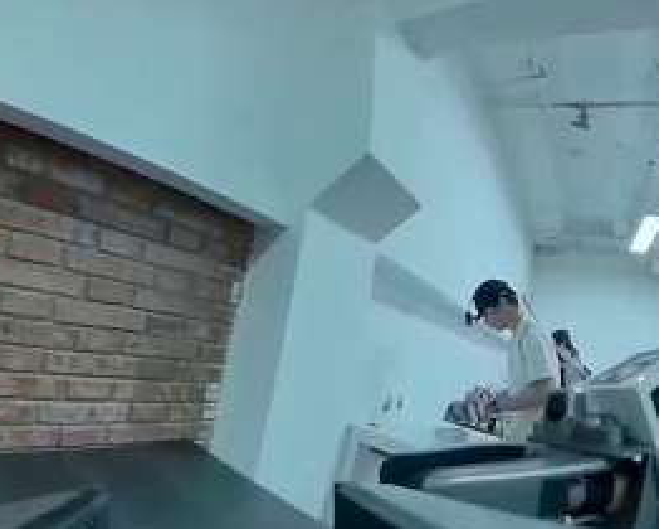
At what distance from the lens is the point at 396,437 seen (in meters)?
1.639

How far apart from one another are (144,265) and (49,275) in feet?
0.782

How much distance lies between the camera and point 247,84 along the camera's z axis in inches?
36.18

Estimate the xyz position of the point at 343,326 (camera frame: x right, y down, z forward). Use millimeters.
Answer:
(48, 197, 1238)

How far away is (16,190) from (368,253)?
3.500ft

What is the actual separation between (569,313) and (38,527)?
610.2cm

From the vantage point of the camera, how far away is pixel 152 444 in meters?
0.843

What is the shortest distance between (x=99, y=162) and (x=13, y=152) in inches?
7.51

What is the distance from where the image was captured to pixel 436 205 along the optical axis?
201.2cm

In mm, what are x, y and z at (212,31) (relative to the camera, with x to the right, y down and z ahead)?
(-248, -566, 817)

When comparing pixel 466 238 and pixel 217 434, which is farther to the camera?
pixel 466 238

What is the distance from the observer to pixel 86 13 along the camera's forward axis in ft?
1.835

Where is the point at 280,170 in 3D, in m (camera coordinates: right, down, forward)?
(-0.127, -0.260, 1.036)

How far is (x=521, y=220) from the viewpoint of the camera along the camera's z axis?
443.4 cm

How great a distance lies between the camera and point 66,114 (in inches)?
21.54

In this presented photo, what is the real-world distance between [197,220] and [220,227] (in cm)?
8.2

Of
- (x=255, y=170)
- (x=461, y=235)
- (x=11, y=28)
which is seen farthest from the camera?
(x=461, y=235)

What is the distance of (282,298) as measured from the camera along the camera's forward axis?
103.9 cm

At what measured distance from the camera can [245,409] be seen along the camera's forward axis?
1003 mm

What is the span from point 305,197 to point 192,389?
623mm

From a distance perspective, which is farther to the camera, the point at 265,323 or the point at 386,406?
the point at 386,406

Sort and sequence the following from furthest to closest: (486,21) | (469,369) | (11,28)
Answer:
(469,369) > (486,21) > (11,28)
